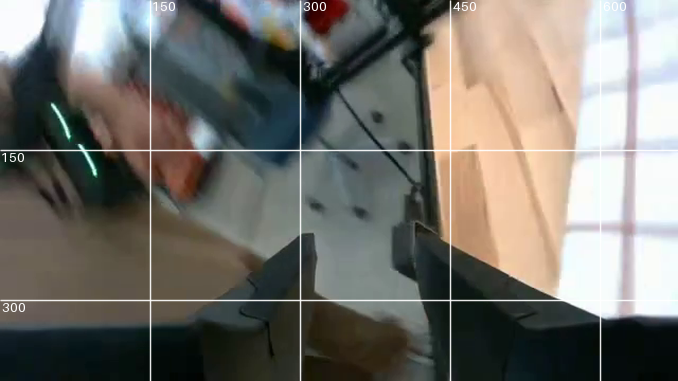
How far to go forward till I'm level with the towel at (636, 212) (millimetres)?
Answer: 133 mm
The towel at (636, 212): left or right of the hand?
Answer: Right
